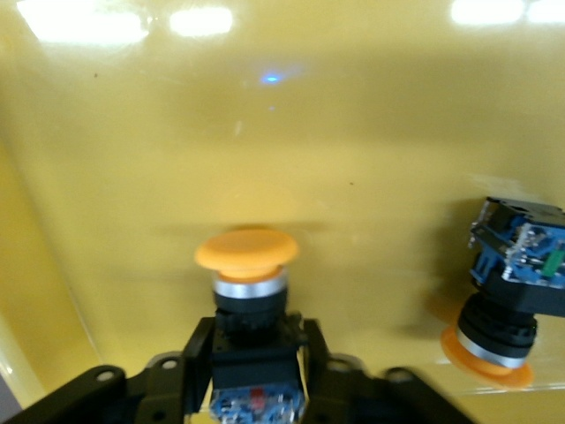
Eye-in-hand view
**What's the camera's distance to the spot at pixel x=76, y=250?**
6.2 in

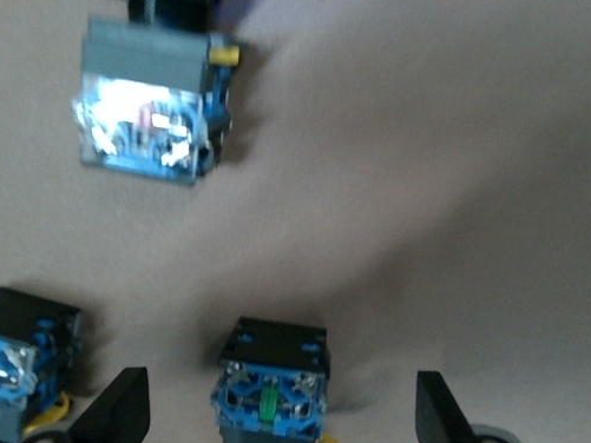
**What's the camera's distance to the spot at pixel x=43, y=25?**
5.9 in

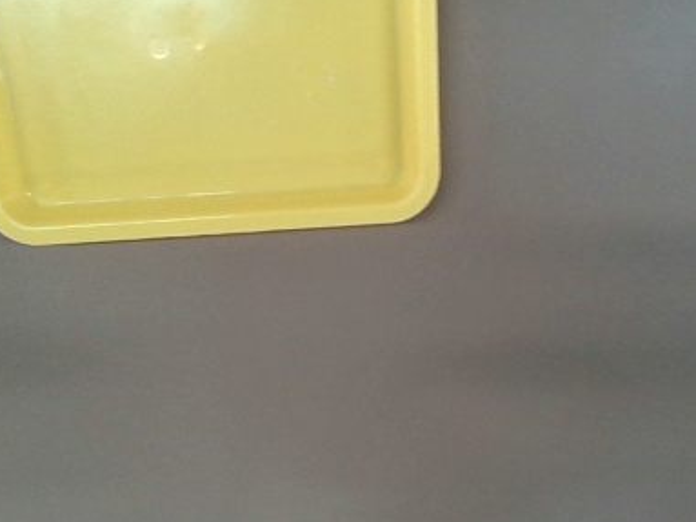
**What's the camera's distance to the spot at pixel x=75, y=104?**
20.8 in

